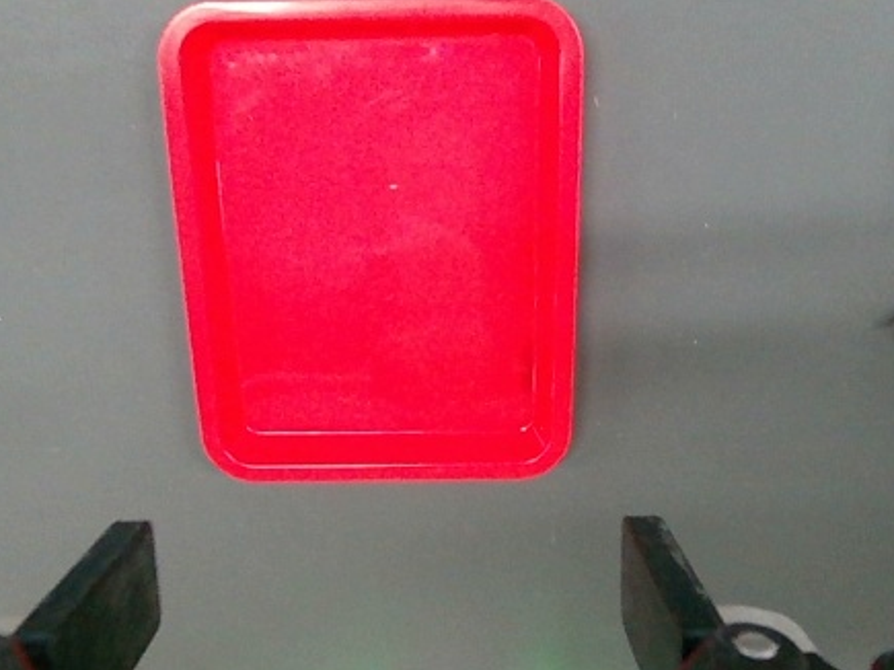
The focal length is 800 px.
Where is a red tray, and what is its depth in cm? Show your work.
Position in the image: (375, 149)
Endpoints: (179, 240), (576, 236)
Apparent span = sqrt((576 - 179)^2 + (240 - 236)^2) = 397 px
Physical span: about 26.6 cm
Depth = focal length * physical span / apparent span = 800 * 26.6 / 397 = 53.6 cm
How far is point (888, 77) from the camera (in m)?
0.523
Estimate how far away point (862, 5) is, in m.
0.511
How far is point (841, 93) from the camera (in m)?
0.526
